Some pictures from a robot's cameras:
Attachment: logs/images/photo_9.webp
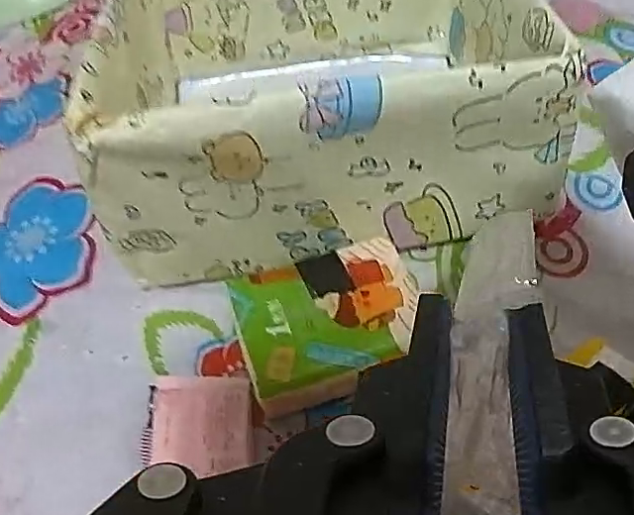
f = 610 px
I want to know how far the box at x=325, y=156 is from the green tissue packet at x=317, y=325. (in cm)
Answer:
about 6.3 centimeters
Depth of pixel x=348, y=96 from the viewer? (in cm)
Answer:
about 19.8 centimeters
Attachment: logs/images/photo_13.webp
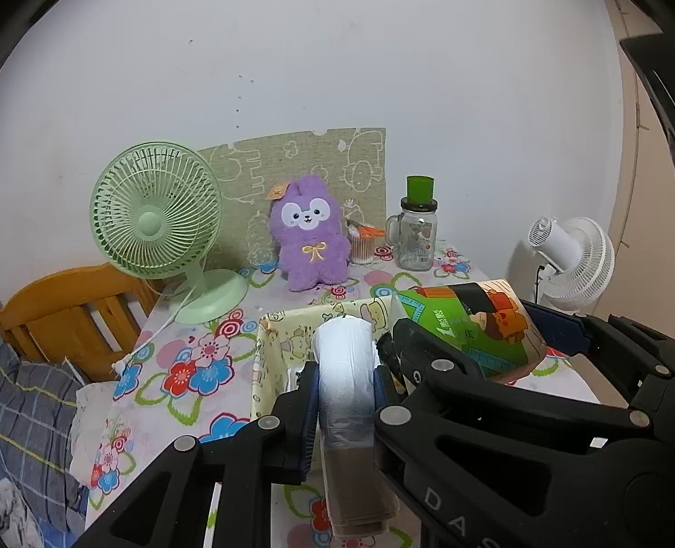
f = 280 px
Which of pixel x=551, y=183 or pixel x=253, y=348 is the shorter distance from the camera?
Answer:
pixel x=253, y=348
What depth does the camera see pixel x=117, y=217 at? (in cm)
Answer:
about 30.1 centimeters
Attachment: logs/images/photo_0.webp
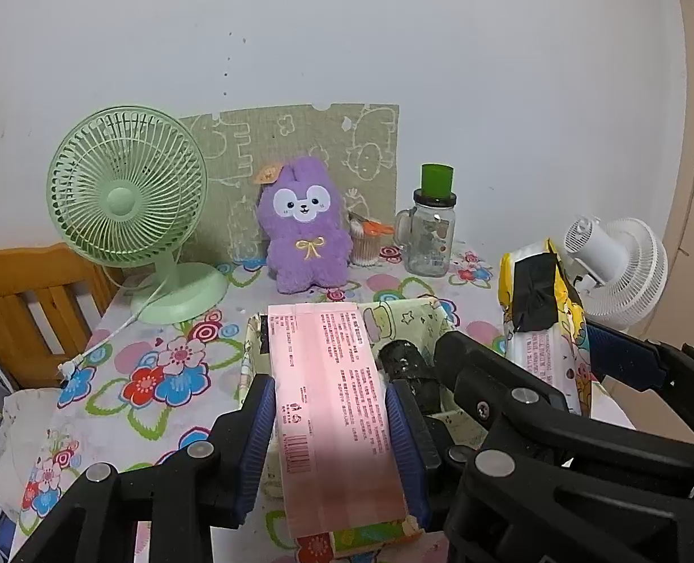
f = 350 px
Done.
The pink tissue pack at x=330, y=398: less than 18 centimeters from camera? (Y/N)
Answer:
Y
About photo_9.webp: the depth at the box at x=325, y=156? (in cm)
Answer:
about 21.6 centimeters
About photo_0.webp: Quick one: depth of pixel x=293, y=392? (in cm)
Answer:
about 11.7 centimeters
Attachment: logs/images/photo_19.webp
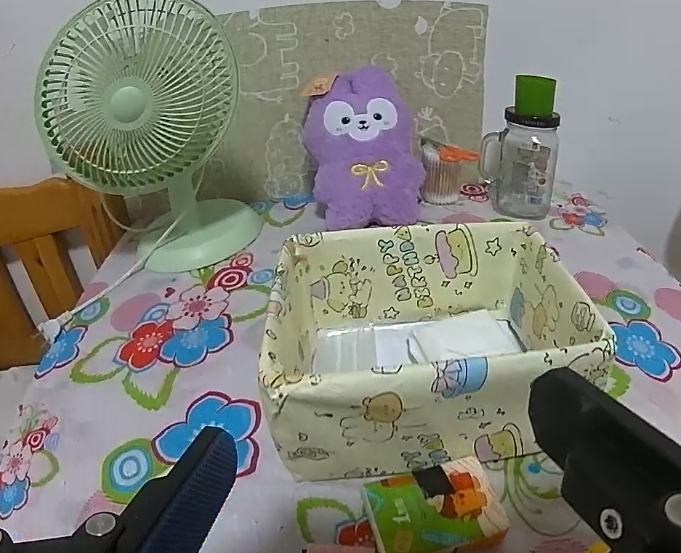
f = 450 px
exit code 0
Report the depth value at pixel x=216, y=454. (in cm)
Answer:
about 10.2 centimeters
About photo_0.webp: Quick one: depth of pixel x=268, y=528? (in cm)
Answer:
about 23.4 centimeters
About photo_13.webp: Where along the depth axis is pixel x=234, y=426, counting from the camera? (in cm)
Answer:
about 28.0 centimeters
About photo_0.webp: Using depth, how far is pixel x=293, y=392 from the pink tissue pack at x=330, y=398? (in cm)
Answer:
about 1.3 centimeters
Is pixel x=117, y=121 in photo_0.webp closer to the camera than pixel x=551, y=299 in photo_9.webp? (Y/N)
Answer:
N
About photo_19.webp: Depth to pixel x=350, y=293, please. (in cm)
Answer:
about 35.8 centimeters
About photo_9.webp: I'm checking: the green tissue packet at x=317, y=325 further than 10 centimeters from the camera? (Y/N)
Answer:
Y
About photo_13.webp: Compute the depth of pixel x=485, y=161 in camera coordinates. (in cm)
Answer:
about 60.7 centimeters
